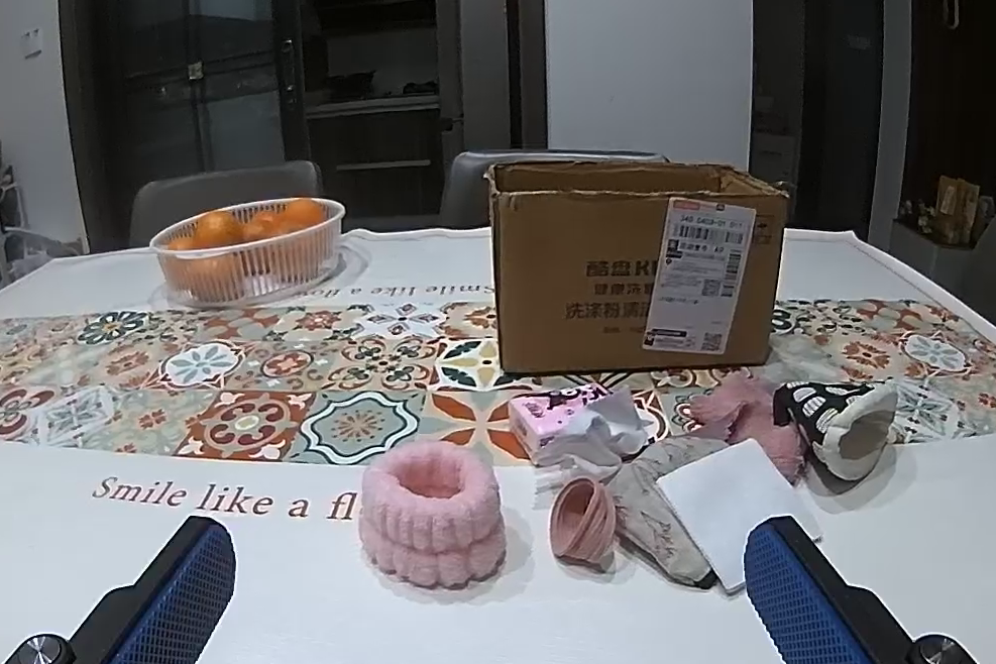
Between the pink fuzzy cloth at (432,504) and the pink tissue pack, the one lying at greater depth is the pink tissue pack.
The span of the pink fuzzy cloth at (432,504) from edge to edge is 7.1 cm.
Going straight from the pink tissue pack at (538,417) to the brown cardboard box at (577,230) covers 14.3 cm.
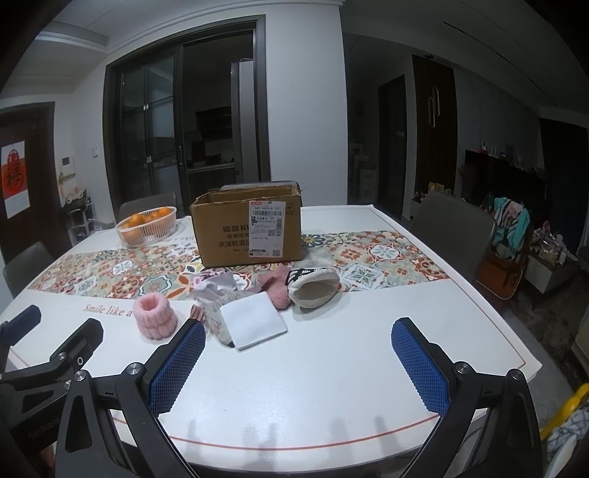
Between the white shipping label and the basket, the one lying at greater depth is the basket.
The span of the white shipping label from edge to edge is 7.2 cm.
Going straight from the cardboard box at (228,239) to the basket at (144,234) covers 39.3 cm.
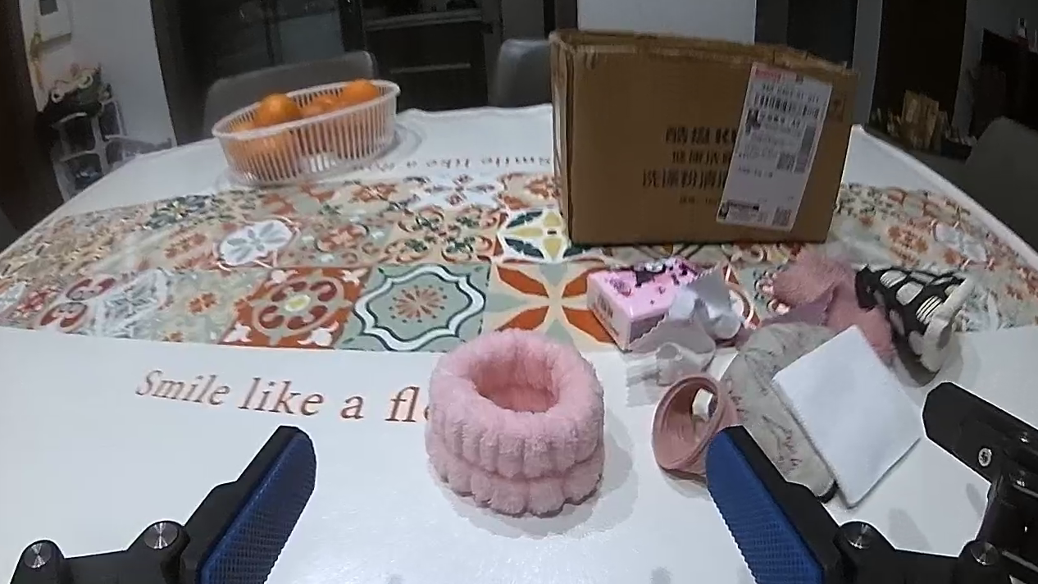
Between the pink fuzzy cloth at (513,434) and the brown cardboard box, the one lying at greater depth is the brown cardboard box.
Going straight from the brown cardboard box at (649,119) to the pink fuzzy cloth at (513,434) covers 23.9 cm.
